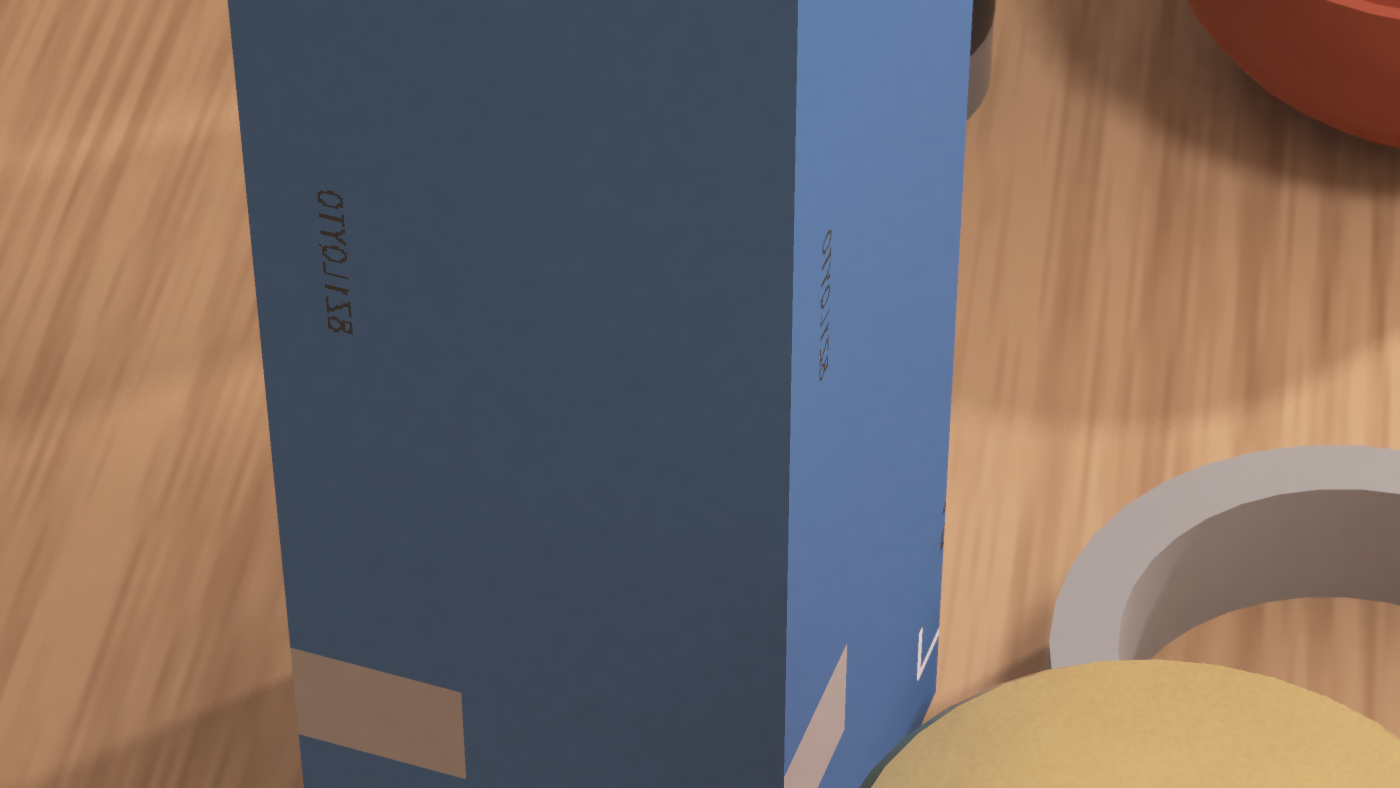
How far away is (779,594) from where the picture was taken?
0.531 m

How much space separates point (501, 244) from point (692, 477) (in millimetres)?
40

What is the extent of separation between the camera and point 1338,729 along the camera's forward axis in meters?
0.497

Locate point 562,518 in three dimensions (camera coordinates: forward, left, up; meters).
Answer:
(0.536, 0.018, -0.016)

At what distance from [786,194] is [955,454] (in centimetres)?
20.7

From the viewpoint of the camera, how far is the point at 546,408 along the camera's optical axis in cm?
52.4

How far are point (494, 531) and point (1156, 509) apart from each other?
0.141 meters

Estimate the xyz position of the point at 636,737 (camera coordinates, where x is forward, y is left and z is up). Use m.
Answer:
(0.559, 0.009, -0.047)

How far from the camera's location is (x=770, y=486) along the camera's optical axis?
51.9 cm

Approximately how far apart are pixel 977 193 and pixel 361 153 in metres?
0.251

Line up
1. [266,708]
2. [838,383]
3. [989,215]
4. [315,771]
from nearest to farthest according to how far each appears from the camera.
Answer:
[838,383] → [315,771] → [266,708] → [989,215]

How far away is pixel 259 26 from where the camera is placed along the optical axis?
49.8cm

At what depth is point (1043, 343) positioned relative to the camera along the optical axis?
0.709m

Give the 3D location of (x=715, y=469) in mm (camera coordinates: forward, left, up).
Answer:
(520, -2, -10)

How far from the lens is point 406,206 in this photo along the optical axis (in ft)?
1.671

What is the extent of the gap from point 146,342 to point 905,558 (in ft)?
0.562

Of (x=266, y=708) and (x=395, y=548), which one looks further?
(x=266, y=708)

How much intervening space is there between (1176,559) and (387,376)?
6.41 inches

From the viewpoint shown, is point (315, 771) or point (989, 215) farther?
point (989, 215)

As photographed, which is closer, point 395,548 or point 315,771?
point 395,548

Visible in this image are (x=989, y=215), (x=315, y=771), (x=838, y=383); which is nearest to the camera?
(x=838, y=383)

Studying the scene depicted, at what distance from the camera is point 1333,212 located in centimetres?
73.5

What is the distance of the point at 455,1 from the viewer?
485mm
